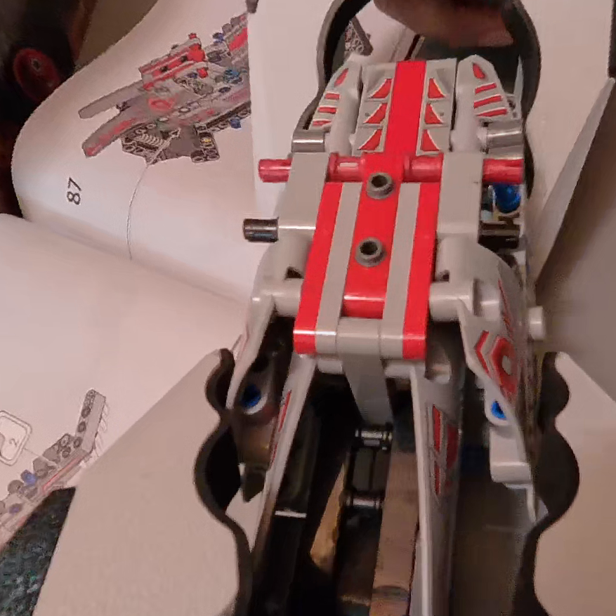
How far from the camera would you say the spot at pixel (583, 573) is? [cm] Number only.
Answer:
6.6
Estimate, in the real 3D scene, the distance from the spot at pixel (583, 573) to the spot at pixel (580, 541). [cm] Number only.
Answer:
0.6
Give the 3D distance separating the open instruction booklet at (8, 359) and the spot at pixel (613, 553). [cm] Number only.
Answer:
22.0
